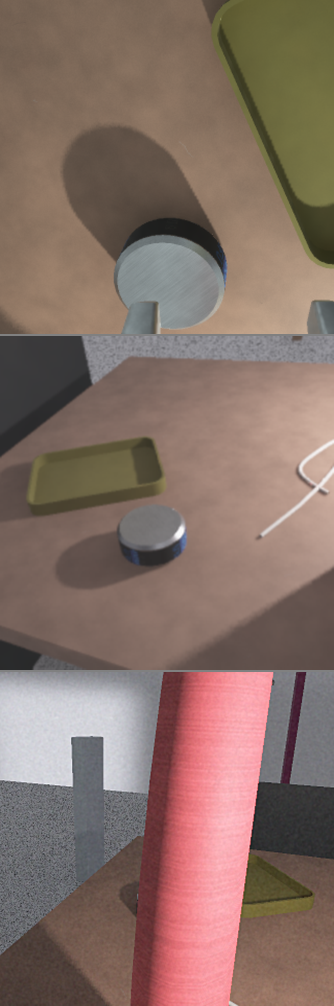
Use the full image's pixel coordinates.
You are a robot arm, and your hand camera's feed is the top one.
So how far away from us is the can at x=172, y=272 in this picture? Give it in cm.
39.4 cm
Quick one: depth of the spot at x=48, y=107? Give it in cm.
39.8 cm
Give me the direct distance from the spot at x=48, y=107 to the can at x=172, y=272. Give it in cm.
15.2 cm
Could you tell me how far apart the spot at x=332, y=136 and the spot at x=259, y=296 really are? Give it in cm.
14.8 cm
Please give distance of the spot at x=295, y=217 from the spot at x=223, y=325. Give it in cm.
12.9 cm
